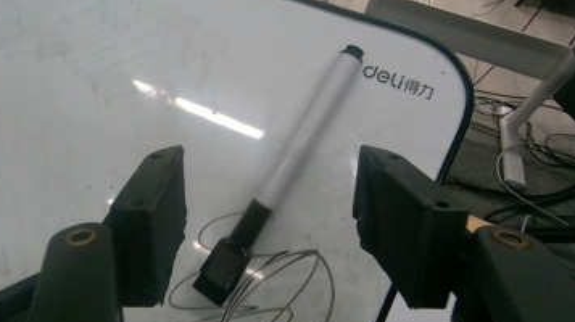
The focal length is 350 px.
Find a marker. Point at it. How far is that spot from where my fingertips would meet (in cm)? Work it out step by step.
Where the fingertips would meet: at (267, 173), depth ≈ 11.2 cm
Marker: at (221, 269), depth ≈ 14.5 cm
Ahead = object depth - fingertip depth = 14.5 - 11.2 = 3.3 cm
Right of the fingertips ≈ -1.6 cm
Down from the fingertips ≈ 4.2 cm
Total distance = √(ahead² + right² + down²) = √(3.3² + (-1.6)² + 4.2²) = 5.6 cm
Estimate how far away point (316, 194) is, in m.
0.150
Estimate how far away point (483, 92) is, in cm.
170.6
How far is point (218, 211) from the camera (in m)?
0.157
